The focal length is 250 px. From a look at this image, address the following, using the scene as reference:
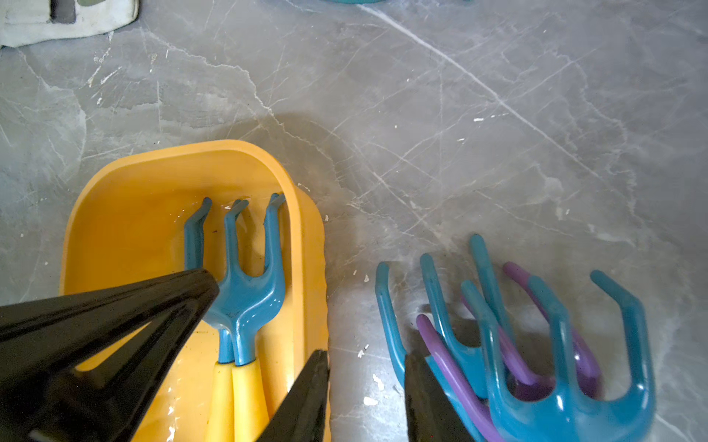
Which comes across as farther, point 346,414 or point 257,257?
point 257,257

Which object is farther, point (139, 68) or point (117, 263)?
point (139, 68)

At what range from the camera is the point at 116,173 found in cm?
16.0

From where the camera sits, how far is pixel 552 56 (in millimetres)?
171

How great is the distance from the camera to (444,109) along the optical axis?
7.19 inches

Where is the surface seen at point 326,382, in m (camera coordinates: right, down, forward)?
(-0.013, 0.058, 0.097)

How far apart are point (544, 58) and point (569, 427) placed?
0.675ft

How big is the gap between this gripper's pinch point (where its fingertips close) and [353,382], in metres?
0.098

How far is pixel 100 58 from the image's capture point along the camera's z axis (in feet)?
0.881

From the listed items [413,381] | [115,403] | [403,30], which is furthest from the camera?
[403,30]

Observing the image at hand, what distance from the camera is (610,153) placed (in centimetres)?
15.7

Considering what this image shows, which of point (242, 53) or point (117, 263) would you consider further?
point (242, 53)

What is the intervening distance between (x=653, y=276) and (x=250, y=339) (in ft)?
0.833

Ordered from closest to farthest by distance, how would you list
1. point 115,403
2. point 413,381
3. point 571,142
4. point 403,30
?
point 413,381
point 115,403
point 571,142
point 403,30

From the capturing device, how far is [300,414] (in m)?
0.066

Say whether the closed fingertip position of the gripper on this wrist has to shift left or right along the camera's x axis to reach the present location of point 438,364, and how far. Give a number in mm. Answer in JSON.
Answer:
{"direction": "right", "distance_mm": 45}

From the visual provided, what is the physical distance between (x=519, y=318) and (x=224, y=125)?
271mm

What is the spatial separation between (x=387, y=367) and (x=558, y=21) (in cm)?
25.3

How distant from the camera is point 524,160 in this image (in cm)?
16.8

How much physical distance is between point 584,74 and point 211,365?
33.5 centimetres

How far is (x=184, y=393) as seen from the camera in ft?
0.657

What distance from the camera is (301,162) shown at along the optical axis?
0.204 meters

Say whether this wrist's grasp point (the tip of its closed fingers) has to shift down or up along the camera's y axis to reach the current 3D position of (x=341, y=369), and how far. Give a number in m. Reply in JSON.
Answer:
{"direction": "down", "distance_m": 0.048}

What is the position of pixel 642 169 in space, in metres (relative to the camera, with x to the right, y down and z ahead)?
(0.174, -0.030, 0.153)

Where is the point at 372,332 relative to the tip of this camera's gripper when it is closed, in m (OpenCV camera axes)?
(0.008, 0.022, 0.082)

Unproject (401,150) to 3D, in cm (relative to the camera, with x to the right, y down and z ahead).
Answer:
(3.1, -5.0, 18.7)

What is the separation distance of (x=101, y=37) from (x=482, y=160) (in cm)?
40.8
